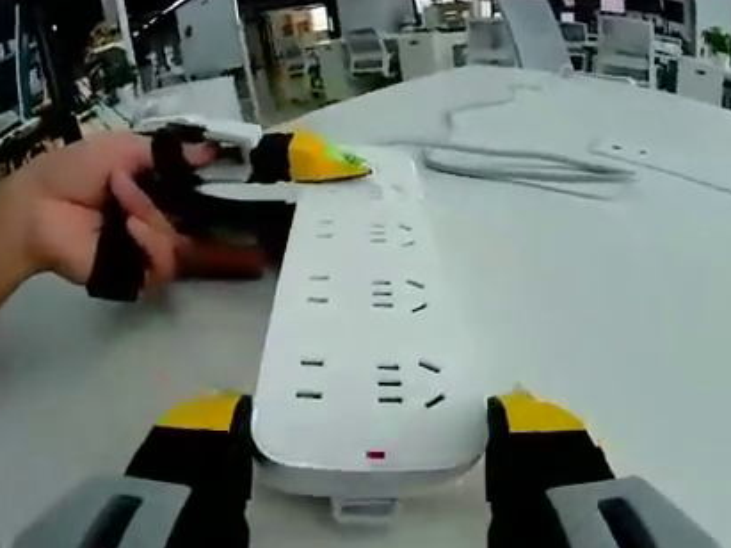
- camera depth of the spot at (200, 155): 18.9 centimeters
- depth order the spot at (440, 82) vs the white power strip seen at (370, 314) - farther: the spot at (440, 82)
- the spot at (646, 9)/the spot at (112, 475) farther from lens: the spot at (646, 9)
